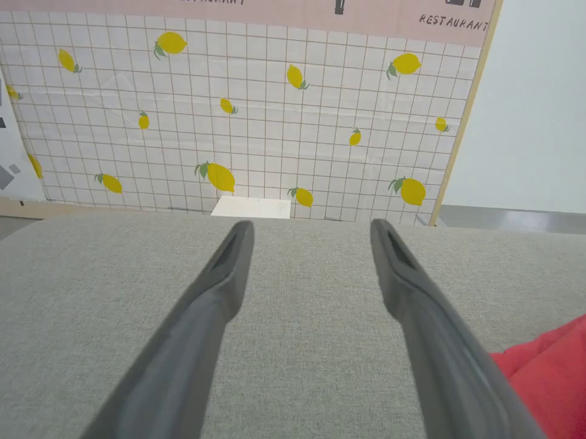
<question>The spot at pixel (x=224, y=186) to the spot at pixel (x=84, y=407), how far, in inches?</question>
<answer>30.4 in</answer>
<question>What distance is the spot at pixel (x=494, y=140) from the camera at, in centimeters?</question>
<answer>99.1 cm</answer>
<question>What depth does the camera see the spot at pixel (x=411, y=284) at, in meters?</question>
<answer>0.078 m</answer>
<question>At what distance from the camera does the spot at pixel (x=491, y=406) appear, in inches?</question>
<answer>2.0 in</answer>
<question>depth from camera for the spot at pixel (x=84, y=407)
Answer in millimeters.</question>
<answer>187 mm</answer>
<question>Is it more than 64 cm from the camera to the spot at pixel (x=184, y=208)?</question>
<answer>yes</answer>
